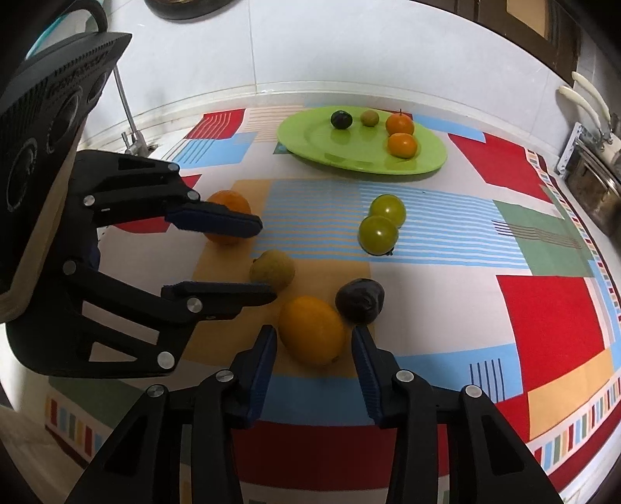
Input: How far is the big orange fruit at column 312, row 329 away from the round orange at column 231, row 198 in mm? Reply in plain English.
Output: That's roughly 111 mm.
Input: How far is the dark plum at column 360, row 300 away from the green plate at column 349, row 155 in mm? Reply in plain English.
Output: That's roughly 193 mm.
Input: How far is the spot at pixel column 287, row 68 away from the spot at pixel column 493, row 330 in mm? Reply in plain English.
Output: That's roughly 450 mm.
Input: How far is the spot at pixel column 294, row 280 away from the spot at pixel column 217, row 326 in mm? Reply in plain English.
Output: That's roughly 59 mm.
